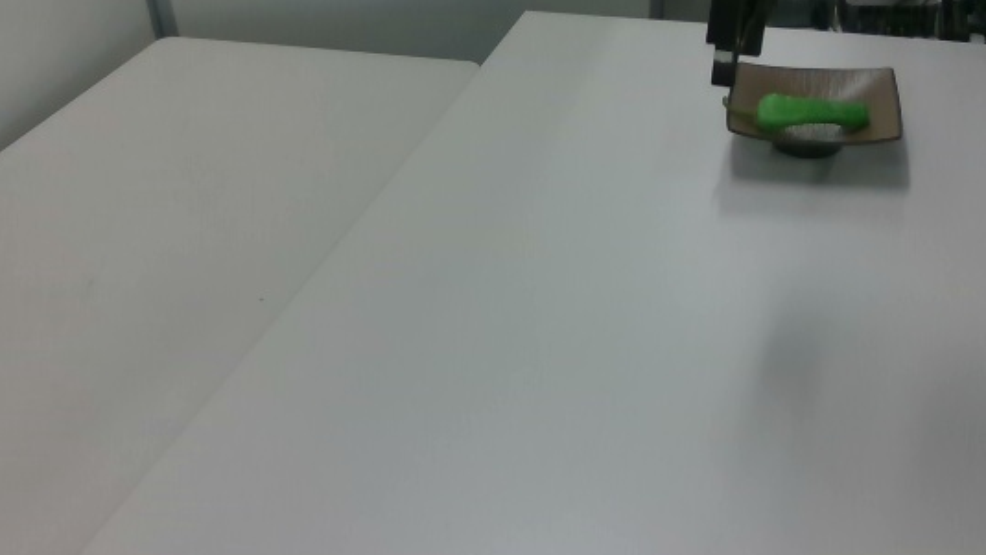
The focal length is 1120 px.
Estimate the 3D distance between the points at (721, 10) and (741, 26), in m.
0.034
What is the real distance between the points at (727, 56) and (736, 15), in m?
0.047
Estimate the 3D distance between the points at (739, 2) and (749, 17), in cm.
3.6
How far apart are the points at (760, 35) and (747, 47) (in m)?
0.017
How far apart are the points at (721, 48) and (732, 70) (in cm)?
2.6
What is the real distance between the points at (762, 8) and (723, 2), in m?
0.115
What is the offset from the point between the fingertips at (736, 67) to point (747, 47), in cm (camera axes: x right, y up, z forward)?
1.8, 2.7, 2.9
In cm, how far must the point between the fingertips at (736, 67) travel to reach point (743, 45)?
4.4
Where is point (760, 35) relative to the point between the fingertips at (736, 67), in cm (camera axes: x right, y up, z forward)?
2.8, 3.5, 1.8
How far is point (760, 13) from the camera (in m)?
1.104
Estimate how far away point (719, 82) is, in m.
1.059
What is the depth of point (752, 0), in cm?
102.6
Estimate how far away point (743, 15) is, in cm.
102.7
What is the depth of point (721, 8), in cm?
100.2
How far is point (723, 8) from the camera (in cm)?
100.2
